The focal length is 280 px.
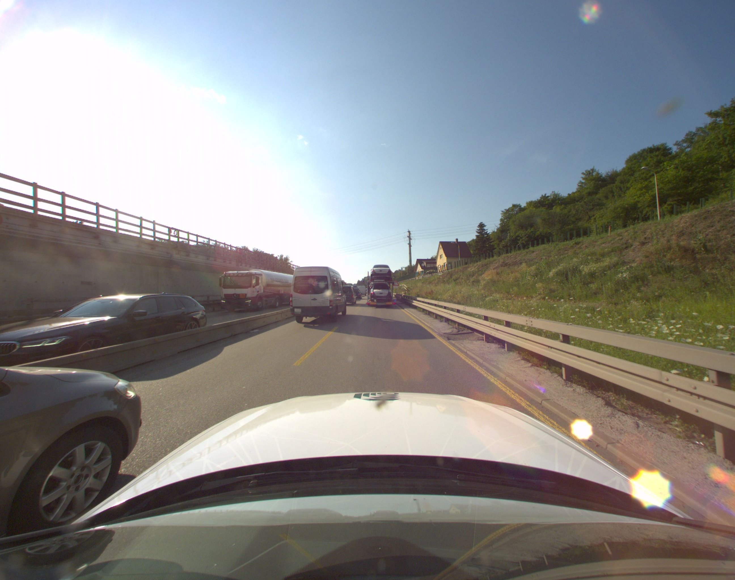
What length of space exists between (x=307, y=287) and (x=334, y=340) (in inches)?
157

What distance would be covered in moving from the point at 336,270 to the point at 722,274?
1624 centimetres

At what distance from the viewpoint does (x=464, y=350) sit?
668cm

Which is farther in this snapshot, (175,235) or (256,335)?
(175,235)

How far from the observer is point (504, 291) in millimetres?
23276

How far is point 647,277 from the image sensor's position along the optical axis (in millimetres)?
13554

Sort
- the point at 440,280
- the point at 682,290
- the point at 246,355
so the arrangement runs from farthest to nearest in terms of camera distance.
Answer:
the point at 440,280 → the point at 682,290 → the point at 246,355

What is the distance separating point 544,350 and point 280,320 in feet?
39.8

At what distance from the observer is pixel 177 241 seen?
21.3 m

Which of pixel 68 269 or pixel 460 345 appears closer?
pixel 460 345

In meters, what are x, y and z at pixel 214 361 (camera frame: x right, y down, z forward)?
(-3.49, 1.60, 6.08)

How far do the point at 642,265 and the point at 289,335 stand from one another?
17.8 m

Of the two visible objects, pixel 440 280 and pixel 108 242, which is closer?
pixel 108 242

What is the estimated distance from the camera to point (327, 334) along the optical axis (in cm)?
964

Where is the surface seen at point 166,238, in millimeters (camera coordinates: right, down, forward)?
(-15088, -3653, 20169)

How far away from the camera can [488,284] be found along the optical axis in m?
26.8

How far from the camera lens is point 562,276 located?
1818 centimetres

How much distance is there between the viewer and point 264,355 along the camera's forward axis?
661cm

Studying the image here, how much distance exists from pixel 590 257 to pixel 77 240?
1204 inches

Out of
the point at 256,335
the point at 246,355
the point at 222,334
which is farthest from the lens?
the point at 256,335

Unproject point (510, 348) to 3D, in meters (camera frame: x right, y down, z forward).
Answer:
(3.39, 1.45, 6.74)

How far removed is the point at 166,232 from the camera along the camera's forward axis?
20.3m

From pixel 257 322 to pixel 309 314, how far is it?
85.1 inches
